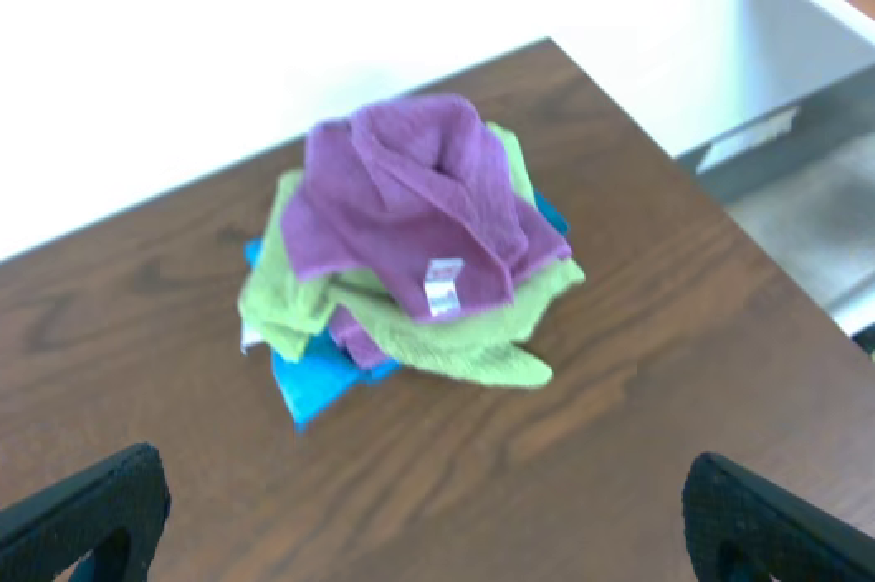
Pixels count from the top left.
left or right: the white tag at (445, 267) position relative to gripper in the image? right
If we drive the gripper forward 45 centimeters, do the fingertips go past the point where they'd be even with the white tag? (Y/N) Y
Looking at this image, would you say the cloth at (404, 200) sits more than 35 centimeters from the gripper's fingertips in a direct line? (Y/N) N
